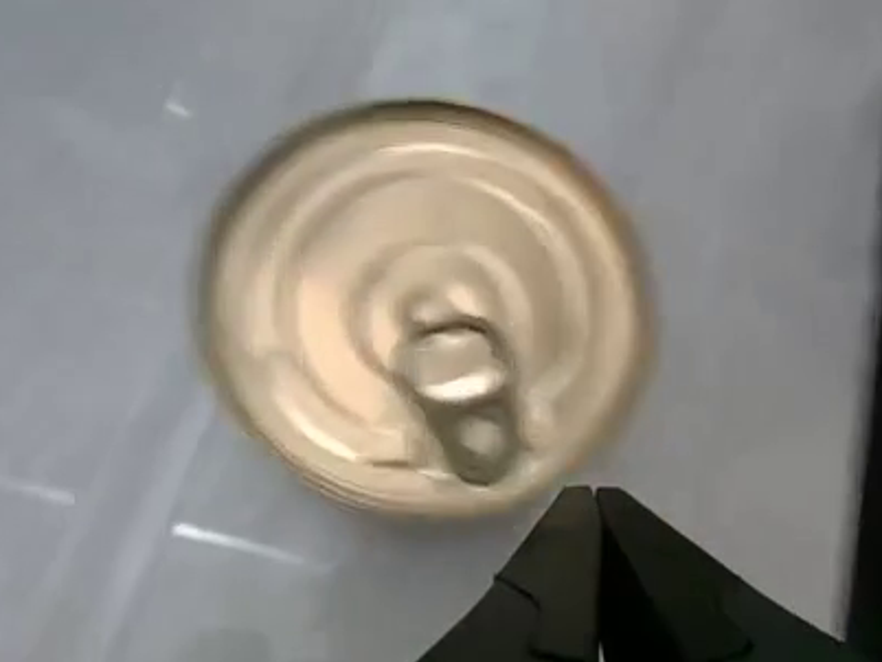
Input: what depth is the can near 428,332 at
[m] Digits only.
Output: 0.136
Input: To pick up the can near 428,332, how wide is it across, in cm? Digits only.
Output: 8.4
